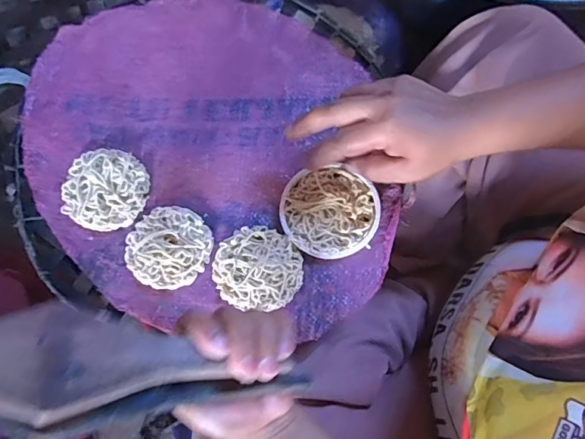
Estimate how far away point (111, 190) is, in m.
0.41
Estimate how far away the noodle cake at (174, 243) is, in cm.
40.4
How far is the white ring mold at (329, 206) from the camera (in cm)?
40.5
